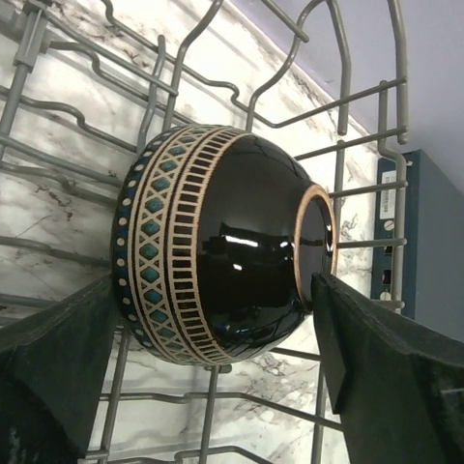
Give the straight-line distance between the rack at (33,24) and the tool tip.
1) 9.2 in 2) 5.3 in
2)
